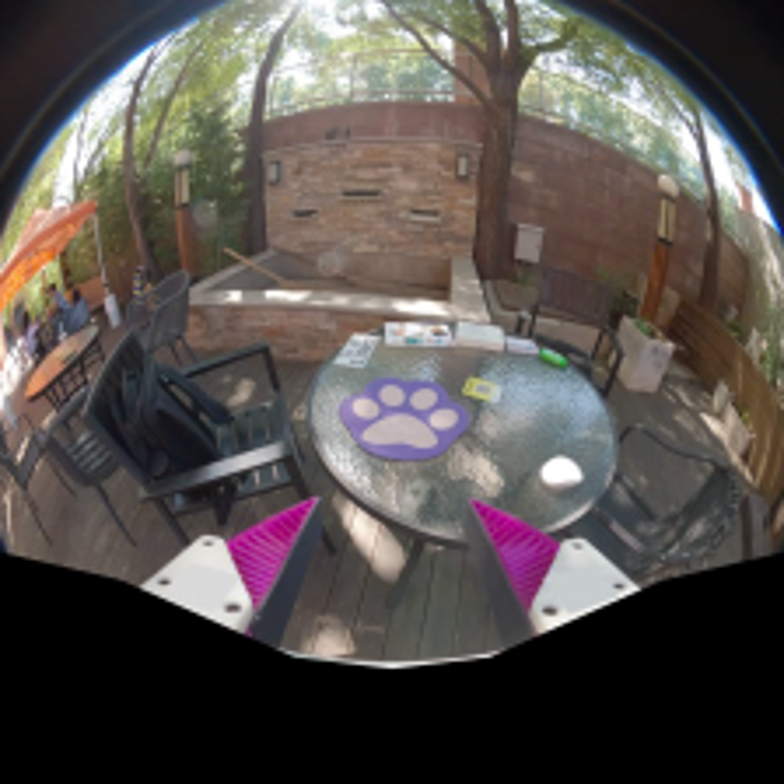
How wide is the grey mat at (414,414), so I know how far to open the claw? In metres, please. Around 0.262 m.
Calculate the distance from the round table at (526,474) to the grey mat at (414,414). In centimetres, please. Around 26.7 cm.
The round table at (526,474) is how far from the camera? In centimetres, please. Around 53.4 cm.
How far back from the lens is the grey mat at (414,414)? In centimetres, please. Around 65.8 cm.
